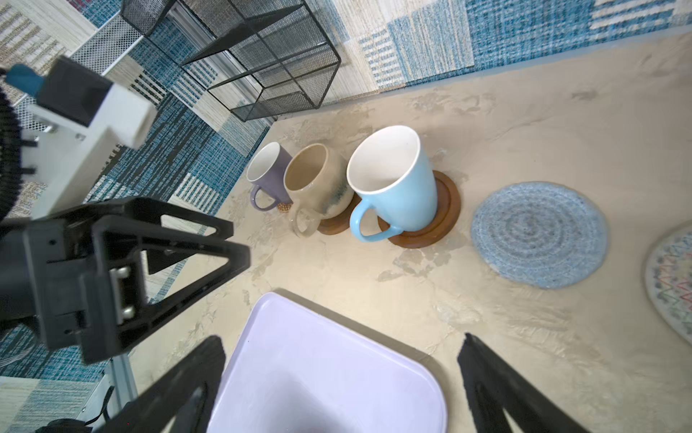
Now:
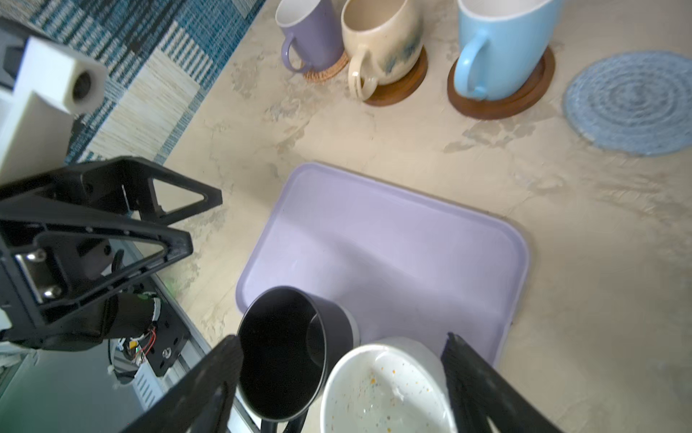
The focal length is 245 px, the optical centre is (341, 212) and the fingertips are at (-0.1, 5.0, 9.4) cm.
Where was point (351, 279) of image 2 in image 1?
[295, 428]
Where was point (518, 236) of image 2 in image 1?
[436, 384]
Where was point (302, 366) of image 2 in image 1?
out of view
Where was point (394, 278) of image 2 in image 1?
[332, 428]
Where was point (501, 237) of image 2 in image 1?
[424, 383]
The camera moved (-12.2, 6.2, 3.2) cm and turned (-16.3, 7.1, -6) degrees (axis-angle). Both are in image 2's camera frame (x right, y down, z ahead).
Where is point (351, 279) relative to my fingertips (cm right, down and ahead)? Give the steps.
Same point in image 1: (295, 428)
Lens distortion: small
Corrected for the turn = (295, 428) rotated by (16.3, -7.1, 6) degrees = (257, 325)
Parallax in x = 257 - 351 = -94 px
Pixels from centre = 257 - 341 = -84 px
Depth = (focal length × move right - pixels from centre × move ahead) / parallax = (245 × (-12.2) - (-84) × 3.2) / (-94) = (-2989 - (-268.8)) / (-94) = -2720.2 / (-94) = 28.9 cm
Right of the camera ≈ 1.2 cm
Down from the camera ≈ 7.4 cm
From the fingertips = (right, down, depth) - fingertips = (1.2, 7.4, 28.9) - (-0.1, 5.0, 9.4) = (1.3, 2.4, 19.5) cm
Would the fingertips close on that exact spot? no
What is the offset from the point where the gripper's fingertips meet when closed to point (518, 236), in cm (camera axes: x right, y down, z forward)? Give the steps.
Same point in image 1: (436, 384)
Lens distortion: small
Corrected for the turn = (436, 384) rotated by (16.3, -7.1, 6) degrees = (380, 297)
Parallax in x = 380 - 518 = -138 px
Pixels from centre = 380 - 341 = 39 px
Depth = (focal length × move right - pixels from centre × move ahead) / parallax = (245 × (-12.2) - 39 × 3.2) / (-138) = (-2989 - 124.8) / (-138) = -3113.8 / (-138) = 22.6 cm
Right of the camera ≈ 16.4 cm
Down from the camera ≈ 2.0 cm
From the fingertips = (right, down, depth) - fingertips = (16.4, 2.0, 22.6) - (-0.1, 5.0, 9.4) = (16.5, -3.0, 13.2) cm
Would the fingertips close on that exact spot? no
